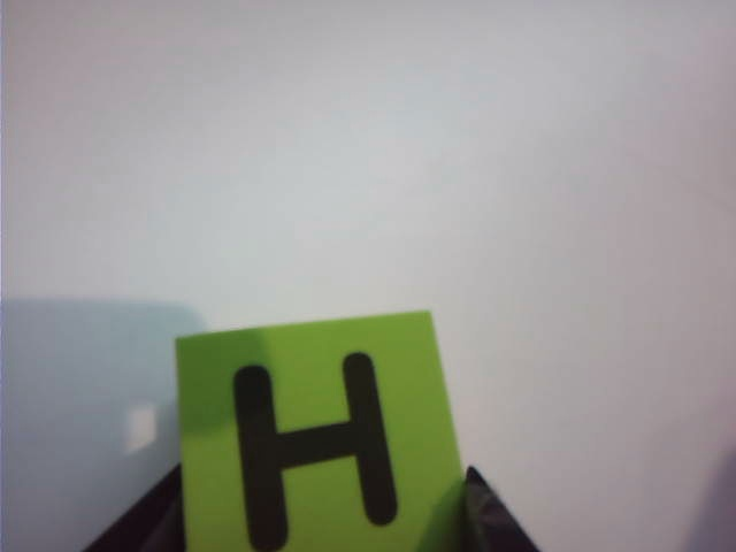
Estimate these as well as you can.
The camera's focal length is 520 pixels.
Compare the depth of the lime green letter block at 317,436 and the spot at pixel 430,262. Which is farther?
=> The spot at pixel 430,262.
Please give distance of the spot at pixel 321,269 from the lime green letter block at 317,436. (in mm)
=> About 72 mm.
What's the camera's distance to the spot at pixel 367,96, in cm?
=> About 17.6 cm.
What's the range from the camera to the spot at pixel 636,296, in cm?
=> About 17.9 cm.
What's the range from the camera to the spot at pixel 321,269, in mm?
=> About 156 mm.
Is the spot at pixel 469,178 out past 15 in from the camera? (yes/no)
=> No.
